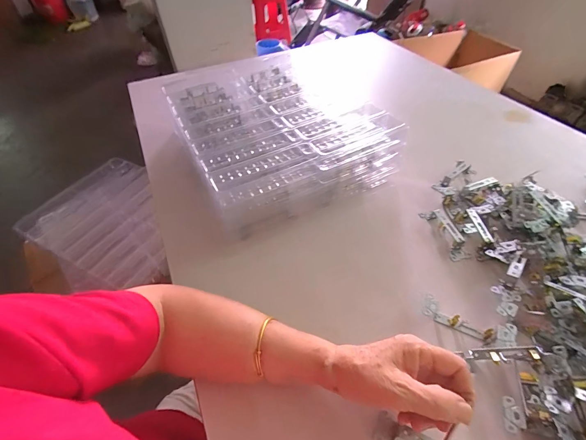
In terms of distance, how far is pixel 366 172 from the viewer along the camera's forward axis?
1.816 ft

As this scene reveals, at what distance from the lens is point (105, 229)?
2.602 ft

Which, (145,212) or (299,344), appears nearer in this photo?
(299,344)

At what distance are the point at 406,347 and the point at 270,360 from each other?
13.9 cm

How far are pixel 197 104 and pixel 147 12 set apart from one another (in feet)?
4.421

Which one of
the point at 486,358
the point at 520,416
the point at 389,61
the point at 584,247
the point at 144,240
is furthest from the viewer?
the point at 389,61

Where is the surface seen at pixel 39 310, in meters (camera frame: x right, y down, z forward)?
(-0.197, 0.070, 0.231)

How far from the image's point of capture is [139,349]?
0.951 feet

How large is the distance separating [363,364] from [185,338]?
7.45 inches

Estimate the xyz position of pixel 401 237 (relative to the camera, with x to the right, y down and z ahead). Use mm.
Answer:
(177, 28, 485)

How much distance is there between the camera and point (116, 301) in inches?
11.85

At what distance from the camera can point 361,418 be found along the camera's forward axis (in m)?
0.331

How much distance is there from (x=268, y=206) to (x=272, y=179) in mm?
43

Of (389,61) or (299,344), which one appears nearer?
(299,344)

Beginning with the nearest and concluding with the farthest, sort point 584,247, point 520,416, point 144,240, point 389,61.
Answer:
point 520,416, point 584,247, point 144,240, point 389,61

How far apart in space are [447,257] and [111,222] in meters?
0.808

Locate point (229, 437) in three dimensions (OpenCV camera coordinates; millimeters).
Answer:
(-71, 241, 331)

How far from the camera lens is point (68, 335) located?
0.772 ft

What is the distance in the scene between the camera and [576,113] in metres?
2.031

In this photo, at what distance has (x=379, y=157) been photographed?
0.537 m

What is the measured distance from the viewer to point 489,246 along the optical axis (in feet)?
1.489

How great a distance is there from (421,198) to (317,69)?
0.937 m
